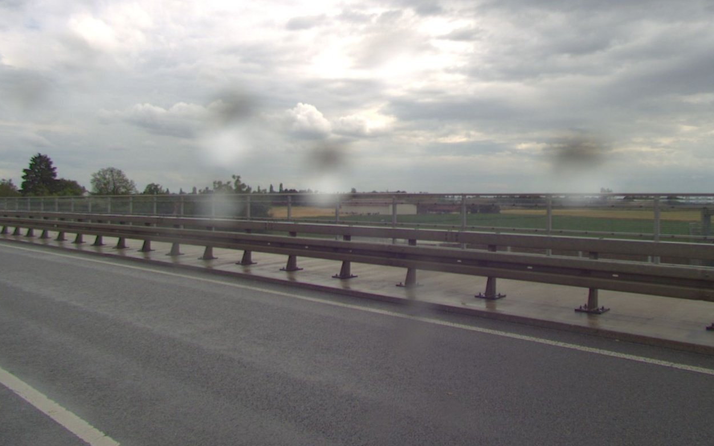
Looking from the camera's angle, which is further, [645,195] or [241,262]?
[241,262]

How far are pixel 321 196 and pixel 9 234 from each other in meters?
14.5

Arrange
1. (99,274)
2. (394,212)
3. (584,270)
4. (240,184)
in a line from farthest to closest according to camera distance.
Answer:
(240,184) → (394,212) → (99,274) → (584,270)

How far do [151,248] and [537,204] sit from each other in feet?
30.4

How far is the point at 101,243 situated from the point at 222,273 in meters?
7.16

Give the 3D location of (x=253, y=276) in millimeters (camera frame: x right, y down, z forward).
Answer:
(-1714, 861, 9619)

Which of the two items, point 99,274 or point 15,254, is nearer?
point 99,274

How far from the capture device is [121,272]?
34.8 feet

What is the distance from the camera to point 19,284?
9611 millimetres

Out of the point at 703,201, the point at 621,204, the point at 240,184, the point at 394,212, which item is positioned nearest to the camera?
the point at 703,201

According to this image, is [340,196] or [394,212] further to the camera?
[340,196]

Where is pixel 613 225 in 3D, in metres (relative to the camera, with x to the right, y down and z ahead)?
(4.29, 0.05, 9.44)

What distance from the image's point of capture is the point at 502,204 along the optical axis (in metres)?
10.8

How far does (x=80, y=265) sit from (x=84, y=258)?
1.49 meters

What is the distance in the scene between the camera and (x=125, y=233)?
13867mm

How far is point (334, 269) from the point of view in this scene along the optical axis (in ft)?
34.0

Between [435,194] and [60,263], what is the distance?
808 cm

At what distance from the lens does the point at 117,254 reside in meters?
13.7

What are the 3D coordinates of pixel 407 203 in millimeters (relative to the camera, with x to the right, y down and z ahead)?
(1095, -413, 12343)

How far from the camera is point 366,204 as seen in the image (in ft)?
43.2

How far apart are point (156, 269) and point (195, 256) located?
1930mm

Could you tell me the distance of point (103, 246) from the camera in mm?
15465

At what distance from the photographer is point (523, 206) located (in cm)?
1052
